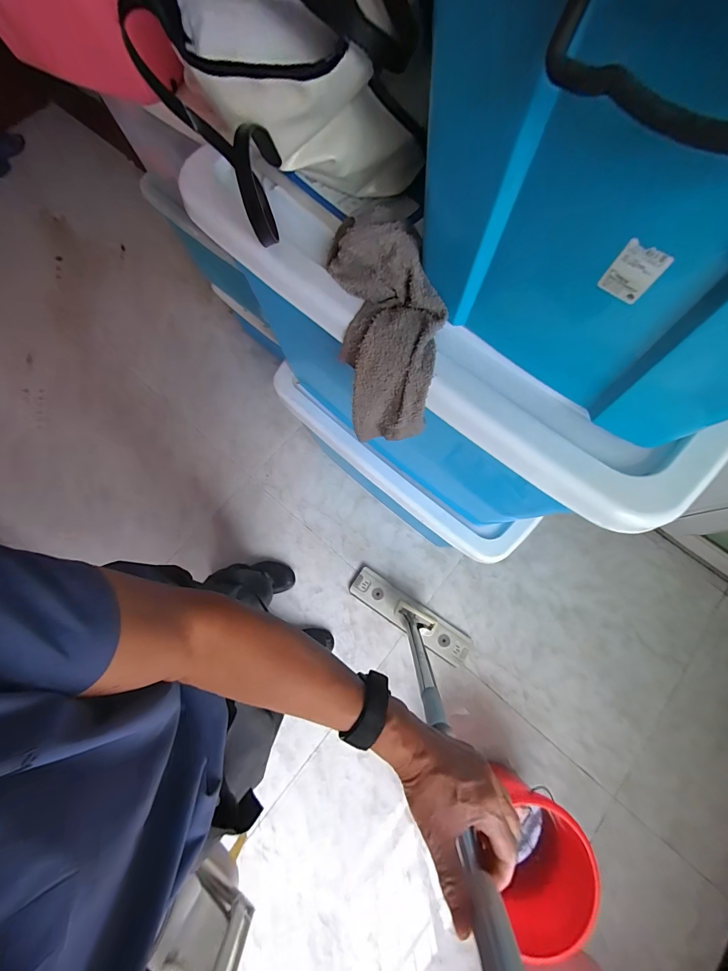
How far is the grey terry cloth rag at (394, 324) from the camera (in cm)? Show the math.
Opposite edges: (375, 206), (412, 437)
True size ~ 29.3 cm
Size in pixels = sqrt((412 - 375)**2 + (437 - 206)**2) = 234 px
Focal length ~ 350 px
Depth = focal length * true size / size in pixels = 350 * 29.3 / 234 = 43.8 cm
